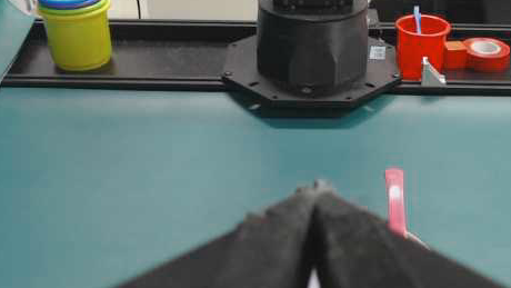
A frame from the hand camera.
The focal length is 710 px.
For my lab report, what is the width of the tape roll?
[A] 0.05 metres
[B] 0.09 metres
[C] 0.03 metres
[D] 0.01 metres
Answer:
A
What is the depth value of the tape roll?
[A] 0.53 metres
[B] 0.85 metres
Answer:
B
